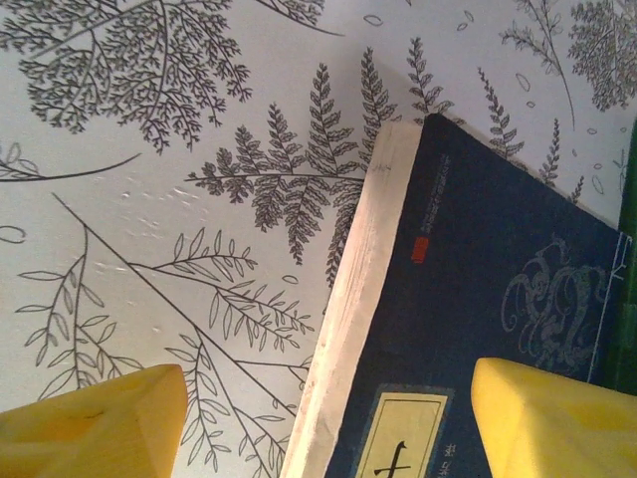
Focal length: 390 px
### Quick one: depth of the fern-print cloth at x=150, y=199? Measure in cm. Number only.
10

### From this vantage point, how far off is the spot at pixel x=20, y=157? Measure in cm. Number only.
9

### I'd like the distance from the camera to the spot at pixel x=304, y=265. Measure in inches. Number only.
5

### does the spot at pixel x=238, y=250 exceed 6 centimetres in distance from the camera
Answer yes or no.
Yes.

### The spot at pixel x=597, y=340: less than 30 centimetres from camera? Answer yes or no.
Yes.

